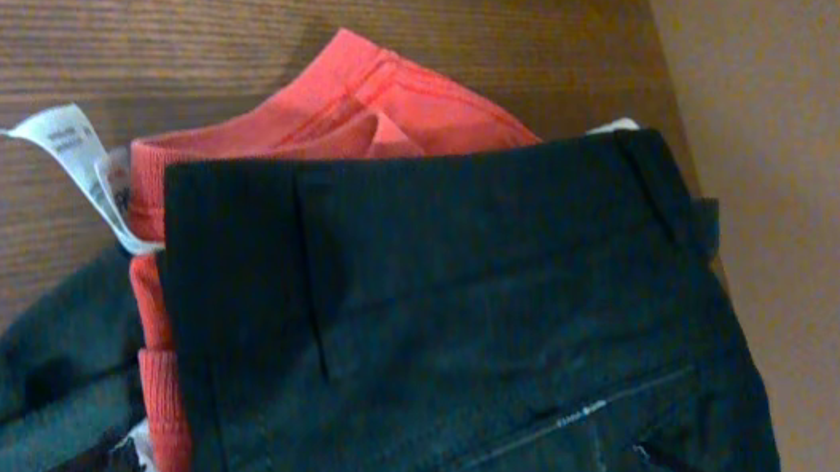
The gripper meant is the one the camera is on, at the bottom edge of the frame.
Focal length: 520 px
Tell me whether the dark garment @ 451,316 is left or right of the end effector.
right

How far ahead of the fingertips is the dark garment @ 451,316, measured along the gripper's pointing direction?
roughly 70 mm

